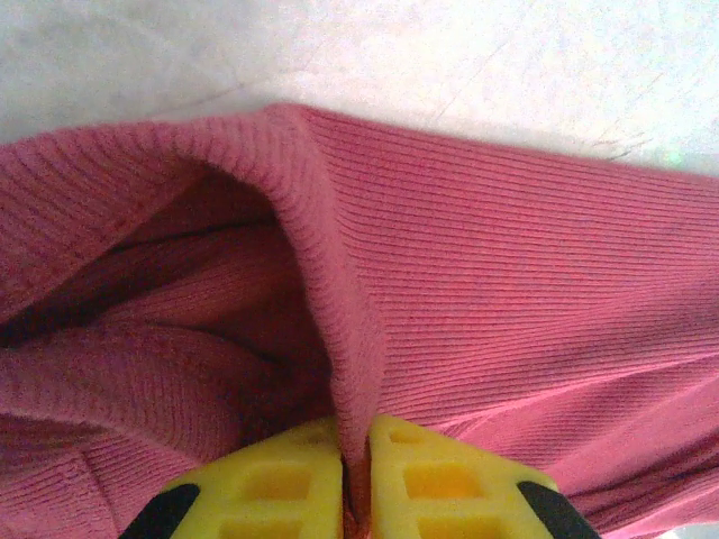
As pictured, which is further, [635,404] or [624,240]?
[635,404]

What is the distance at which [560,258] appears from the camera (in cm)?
10.8

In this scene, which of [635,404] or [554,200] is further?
[635,404]

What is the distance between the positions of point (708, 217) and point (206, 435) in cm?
14.5

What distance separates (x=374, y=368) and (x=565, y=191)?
0.207 ft

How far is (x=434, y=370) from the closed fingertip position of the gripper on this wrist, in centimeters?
2.3

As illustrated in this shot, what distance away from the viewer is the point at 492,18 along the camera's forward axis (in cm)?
8.6

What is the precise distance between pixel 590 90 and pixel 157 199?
0.097 metres

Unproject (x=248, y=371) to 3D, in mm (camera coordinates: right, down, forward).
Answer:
(-20, 20, 86)

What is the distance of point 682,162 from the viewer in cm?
12.4

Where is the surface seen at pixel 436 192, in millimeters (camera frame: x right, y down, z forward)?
(17, -16, 90)

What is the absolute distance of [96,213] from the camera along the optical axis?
6.4 centimetres

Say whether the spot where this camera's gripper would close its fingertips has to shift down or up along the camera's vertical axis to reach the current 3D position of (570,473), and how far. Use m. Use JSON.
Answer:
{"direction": "down", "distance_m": 0.038}

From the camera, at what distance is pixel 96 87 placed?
6.8 centimetres

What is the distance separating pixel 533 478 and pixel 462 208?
5.2 centimetres

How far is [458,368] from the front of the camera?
0.104 meters

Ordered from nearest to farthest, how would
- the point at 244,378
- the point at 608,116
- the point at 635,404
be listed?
the point at 244,378
the point at 608,116
the point at 635,404

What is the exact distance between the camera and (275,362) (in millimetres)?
90

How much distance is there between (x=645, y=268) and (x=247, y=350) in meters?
0.108

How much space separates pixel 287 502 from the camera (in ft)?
0.194

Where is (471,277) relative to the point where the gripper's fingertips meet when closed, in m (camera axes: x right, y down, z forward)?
(0.026, -0.034, 0.006)

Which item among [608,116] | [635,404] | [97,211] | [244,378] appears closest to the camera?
[97,211]

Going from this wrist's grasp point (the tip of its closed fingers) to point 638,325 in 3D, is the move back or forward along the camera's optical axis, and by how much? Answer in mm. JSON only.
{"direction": "forward", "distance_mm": 31}

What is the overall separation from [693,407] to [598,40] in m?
0.149

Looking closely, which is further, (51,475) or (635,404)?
(635,404)

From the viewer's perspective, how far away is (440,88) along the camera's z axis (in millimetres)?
88

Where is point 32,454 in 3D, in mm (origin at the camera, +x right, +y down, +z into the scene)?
(-55, 32, 75)
